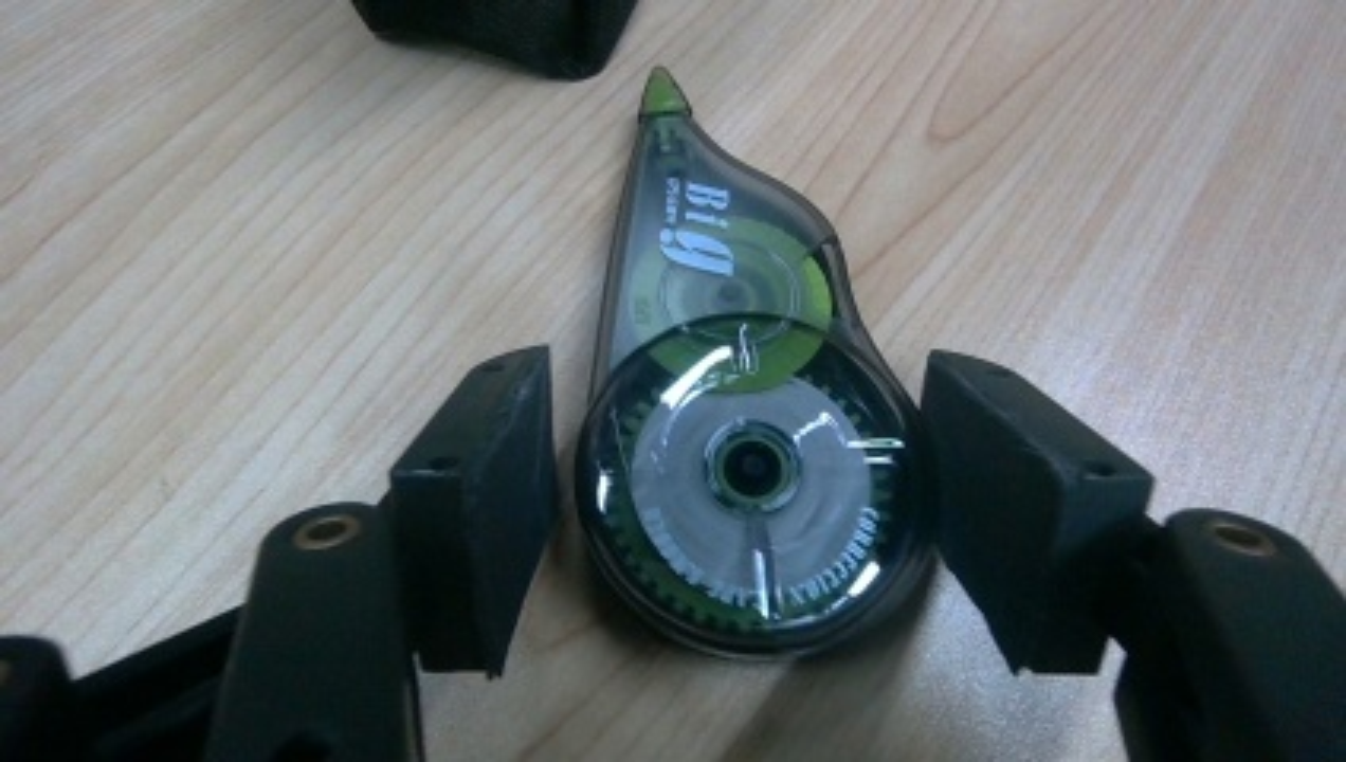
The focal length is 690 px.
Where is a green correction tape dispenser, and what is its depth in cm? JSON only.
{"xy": [753, 484], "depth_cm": 8.1}
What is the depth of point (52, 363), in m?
0.115
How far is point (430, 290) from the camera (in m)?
0.121
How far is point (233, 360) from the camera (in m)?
0.115
